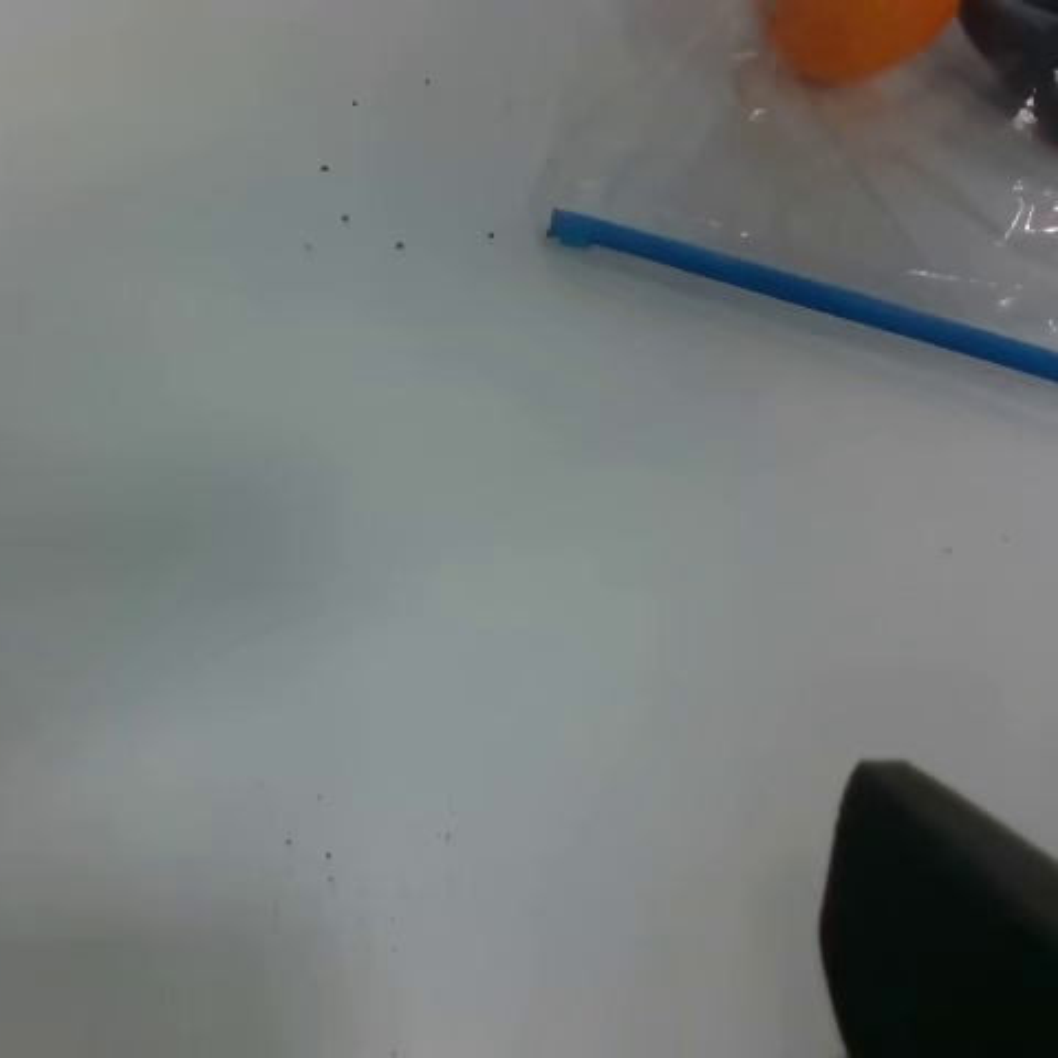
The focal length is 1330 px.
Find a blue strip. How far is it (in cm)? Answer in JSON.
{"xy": [576, 230], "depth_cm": 47.7}
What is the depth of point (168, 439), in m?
0.424
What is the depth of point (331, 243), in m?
0.468
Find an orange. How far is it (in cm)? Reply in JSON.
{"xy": [834, 42], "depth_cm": 51.9}
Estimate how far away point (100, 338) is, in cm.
44.3
